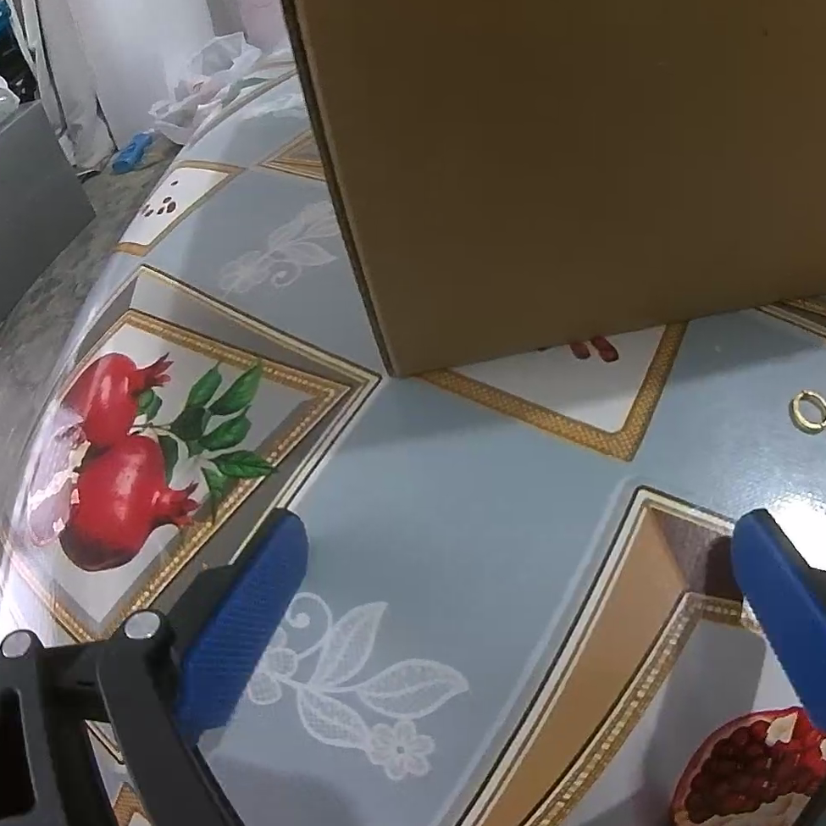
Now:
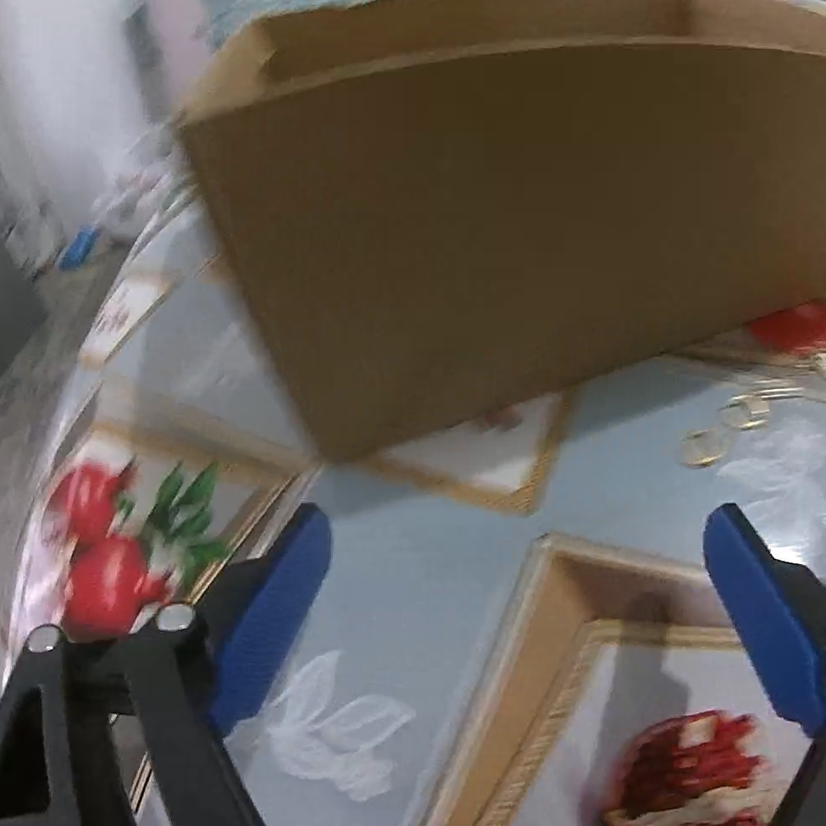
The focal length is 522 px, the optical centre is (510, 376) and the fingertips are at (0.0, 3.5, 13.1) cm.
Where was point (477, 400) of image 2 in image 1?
[563, 329]
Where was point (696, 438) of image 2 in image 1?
[805, 401]
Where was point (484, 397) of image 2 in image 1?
[571, 327]
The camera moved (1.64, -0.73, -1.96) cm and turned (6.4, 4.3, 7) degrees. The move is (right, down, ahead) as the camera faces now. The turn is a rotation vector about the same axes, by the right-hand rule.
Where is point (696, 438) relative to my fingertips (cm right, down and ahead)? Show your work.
Same point in image 1: (805, 401)
Lens distortion: too large to triangulate
Depth ≈ 15.5 cm
Right of the camera ≈ 5.8 cm
Down from the camera ≈ 1.9 cm
From the fingertips = (right, down, depth) − fingertips = (5.8, 1.9, 15.5) − (0.0, 3.5, 13.1) = (5.8, -1.6, 2.4) cm
Is that point where the fingertips would close? no
